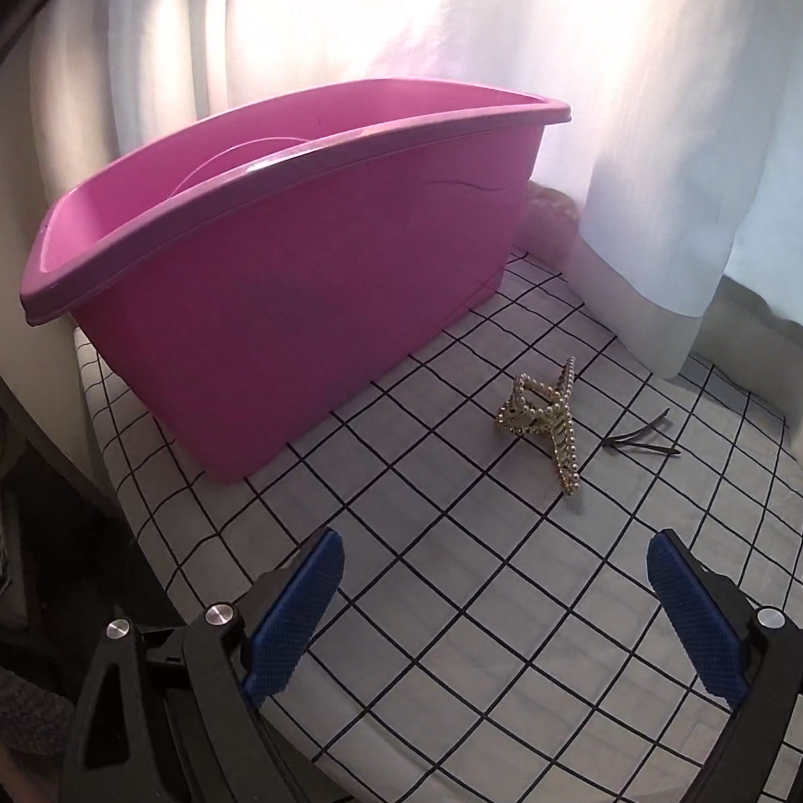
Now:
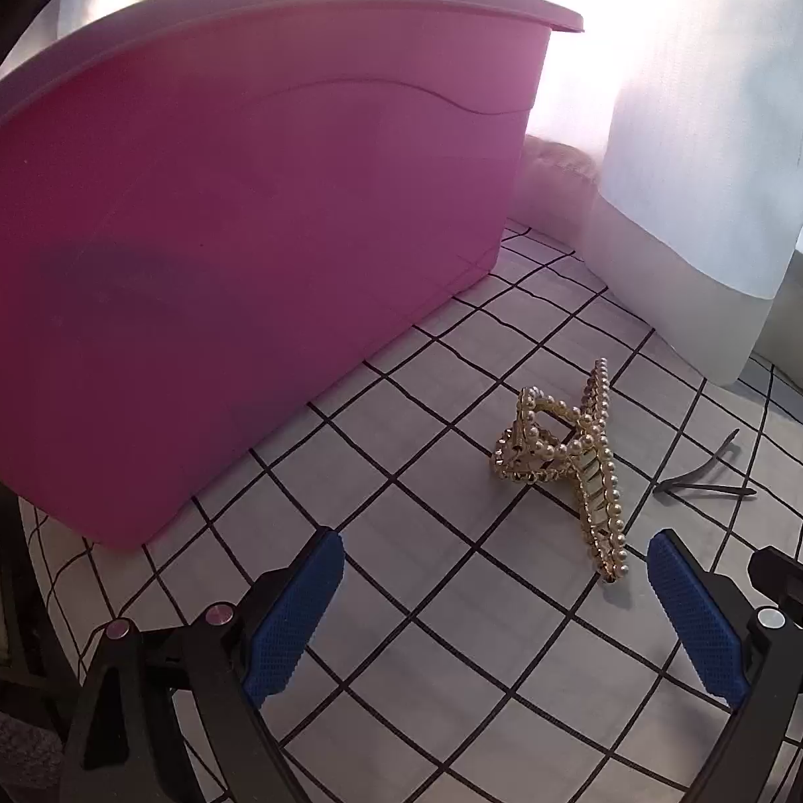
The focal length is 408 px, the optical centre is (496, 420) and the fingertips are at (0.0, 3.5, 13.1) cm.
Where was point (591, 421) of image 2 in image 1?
[560, 396]
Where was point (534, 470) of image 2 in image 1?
[523, 427]
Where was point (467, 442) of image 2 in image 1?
[479, 409]
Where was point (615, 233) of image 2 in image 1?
[589, 264]
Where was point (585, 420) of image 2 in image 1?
[556, 396]
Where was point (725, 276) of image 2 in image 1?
[662, 301]
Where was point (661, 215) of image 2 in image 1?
[620, 256]
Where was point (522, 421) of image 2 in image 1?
[515, 395]
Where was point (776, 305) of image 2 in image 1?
[709, 319]
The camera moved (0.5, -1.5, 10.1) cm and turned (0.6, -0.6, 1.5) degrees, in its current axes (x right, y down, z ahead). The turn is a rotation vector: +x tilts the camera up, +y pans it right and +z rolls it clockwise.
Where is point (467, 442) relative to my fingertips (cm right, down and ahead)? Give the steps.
Same point in image 1: (479, 409)
Lens distortion: small
With the camera's turn undone = (479, 409) rotated by (-0.6, 0.6, -1.5) degrees = (483, 414)
Disparity in y = 414 - 442 = -28 px
Pixels from centre = 414 - 420 = -6 px
Depth = (focal length · move down - pixels from centre · move ahead) / disparity = (408 · (-1.5) - (-6) · 10.1) / (-28) = (-612 - (-60.6)) / (-28) = -551.4 / (-28) = 19.7 cm
Right of the camera = (x - centre x) · depth / focal length = (467 - 496) · 19.7 / 408 = -1.4 cm
Down from the camera = (y - centre y) · depth / focal length = (442 - 420) · 19.7 / 408 = 1.1 cm
Offset = (right, down, depth) - fingertips = (-1.4, 1.1, 19.7) - (0.0, 3.5, 13.1) = (-1.4, -2.4, 6.6) cm
Between the fingers? no
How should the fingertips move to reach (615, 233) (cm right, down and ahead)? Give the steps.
Same point in image 1: (589, 264)
Lens distortion: too large to triangulate
Estimated depth ≈ 24.7 cm
Right of the camera ≈ 8.0 cm
Down from the camera ≈ -12.7 cm
Offset = (right, down, depth) - fingertips = (8.0, -12.7, 24.7) - (0.0, 3.5, 13.1) = (8.0, -16.2, 11.6) cm
Between the fingers? no
